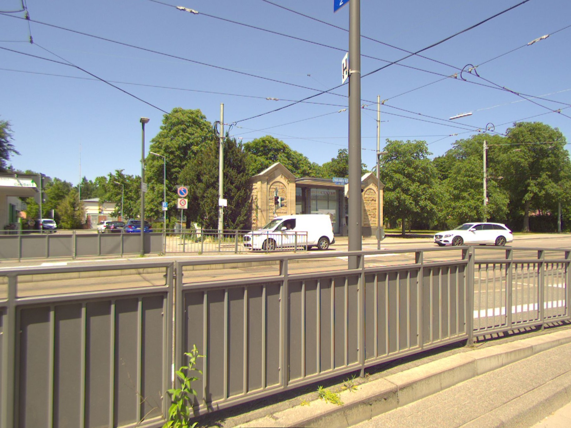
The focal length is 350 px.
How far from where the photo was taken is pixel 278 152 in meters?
44.6

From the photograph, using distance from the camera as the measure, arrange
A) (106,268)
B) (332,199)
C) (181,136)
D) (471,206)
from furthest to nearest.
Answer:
(471,206), (181,136), (332,199), (106,268)

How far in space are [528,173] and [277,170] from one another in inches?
1561

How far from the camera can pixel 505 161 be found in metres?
45.8

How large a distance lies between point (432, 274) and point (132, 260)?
8303 millimetres

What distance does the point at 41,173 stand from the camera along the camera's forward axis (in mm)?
17868

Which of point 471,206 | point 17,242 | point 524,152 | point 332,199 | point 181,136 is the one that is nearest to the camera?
point 17,242

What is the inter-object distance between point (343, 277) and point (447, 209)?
1439 inches

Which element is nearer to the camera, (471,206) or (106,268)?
(106,268)

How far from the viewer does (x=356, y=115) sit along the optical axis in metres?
2.92

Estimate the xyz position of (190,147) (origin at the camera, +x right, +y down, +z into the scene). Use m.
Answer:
(-10.25, -6.83, 37.66)

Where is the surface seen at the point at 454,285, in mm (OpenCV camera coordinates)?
(3760, 1539, 7877)

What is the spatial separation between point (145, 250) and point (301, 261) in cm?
558

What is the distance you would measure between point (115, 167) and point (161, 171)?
2388cm

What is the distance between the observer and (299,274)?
9.53 metres

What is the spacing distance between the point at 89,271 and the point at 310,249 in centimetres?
972

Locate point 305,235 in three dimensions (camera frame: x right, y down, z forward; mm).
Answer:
(1006, 1075, 17768)

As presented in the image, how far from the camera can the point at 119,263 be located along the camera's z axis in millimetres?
9469

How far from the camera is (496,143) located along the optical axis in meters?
47.6

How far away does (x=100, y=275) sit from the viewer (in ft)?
29.4

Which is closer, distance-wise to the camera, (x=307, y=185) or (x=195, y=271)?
(x=195, y=271)

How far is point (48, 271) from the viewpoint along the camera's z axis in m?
8.61

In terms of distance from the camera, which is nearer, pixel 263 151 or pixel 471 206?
pixel 471 206
